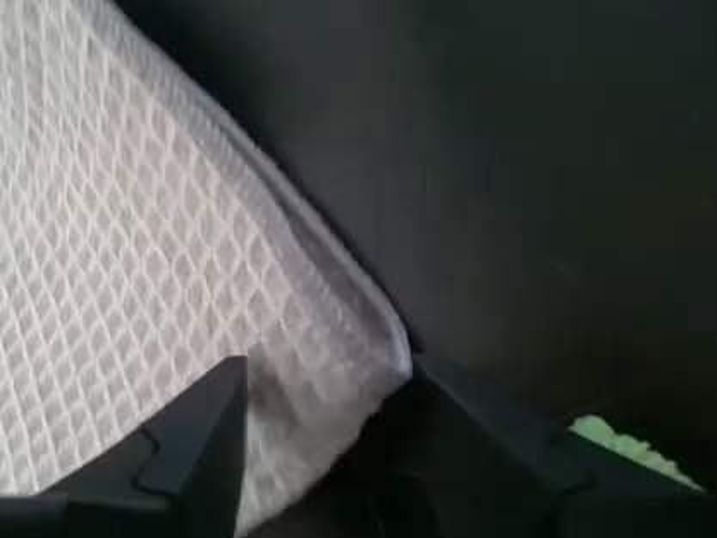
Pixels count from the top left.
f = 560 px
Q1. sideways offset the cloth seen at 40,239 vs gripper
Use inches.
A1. left by 3.0 inches

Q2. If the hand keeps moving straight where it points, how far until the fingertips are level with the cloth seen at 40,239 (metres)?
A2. roughly 0.052 metres

